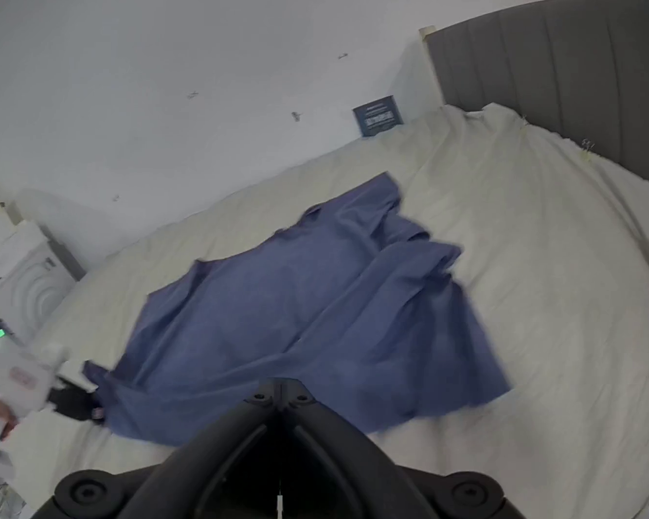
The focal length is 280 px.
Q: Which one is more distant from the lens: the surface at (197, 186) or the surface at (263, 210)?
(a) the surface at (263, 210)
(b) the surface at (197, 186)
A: (b) the surface at (197, 186)
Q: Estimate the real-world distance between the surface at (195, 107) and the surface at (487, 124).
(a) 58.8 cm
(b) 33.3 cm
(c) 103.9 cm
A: (c) 103.9 cm
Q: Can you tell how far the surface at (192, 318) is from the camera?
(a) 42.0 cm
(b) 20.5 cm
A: (a) 42.0 cm
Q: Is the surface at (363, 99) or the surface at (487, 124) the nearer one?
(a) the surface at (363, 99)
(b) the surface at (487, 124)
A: (b) the surface at (487, 124)
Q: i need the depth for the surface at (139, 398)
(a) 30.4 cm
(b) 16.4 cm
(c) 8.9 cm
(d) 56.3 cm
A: (a) 30.4 cm
